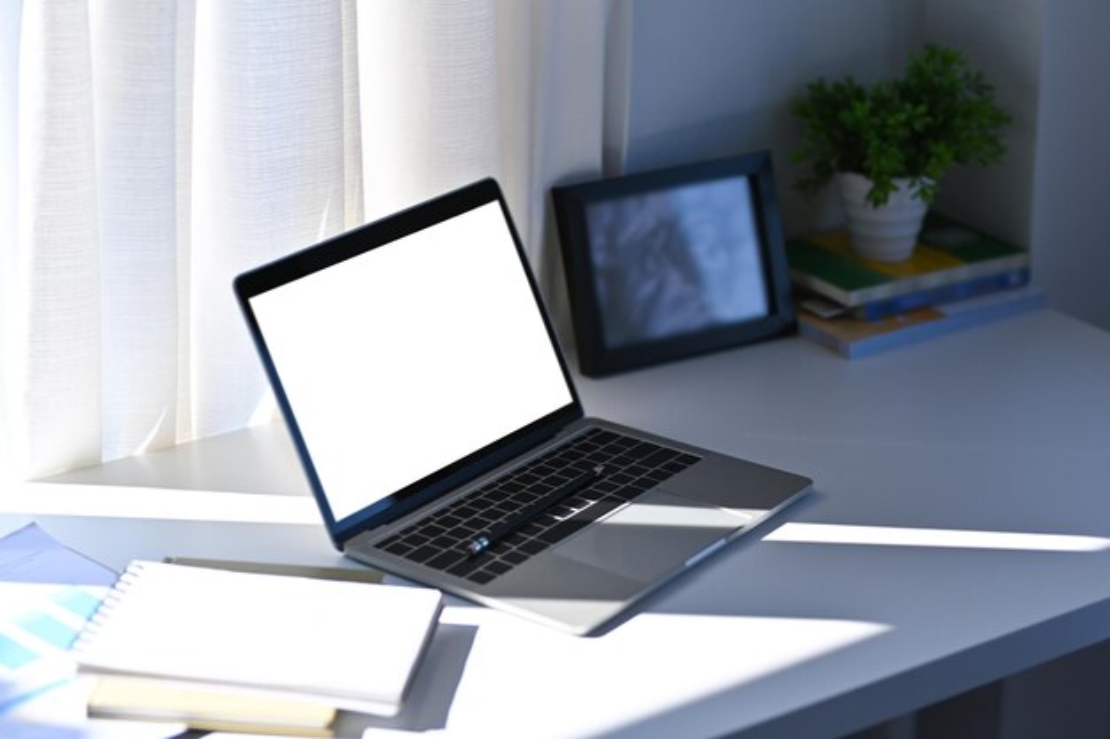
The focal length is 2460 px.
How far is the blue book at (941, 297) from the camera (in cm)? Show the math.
Edge pixels: (856, 314), (1030, 274)
Real size ≈ 17.1 cm
Size in the image = sqrt((1030 - 856)^2 + (314 - 274)^2) = 179 px
Depth = focal length * real size / size in the image = 2460 * 17.1 / 179 = 235.0 cm
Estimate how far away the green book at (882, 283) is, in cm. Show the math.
Edge pixels: (794, 282), (1023, 249)
Real size ≈ 22.4 cm
Size in the image = sqrt((1023 - 794)^2 + (282 - 249)^2) = 231 px
Depth = focal length * real size / size in the image = 2460 * 22.4 / 231 = 238.5 cm
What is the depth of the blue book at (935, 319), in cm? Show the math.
Edge pixels: (799, 328), (1039, 307)
Real size ≈ 22.9 cm
Size in the image = sqrt((1039 - 799)^2 + (328 - 307)^2) = 241 px
Depth = focal length * real size / size in the image = 2460 * 22.9 / 241 = 233.8 cm
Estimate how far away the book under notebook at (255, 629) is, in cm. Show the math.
Edge pixels: (90, 617), (422, 654)
Real size ≈ 23.9 cm
Size in the image = sqrt((422 - 90)^2 + (654 - 617)^2) = 334 px
Depth = focal length * real size / size in the image = 2460 * 23.9 / 334 = 176.0 cm
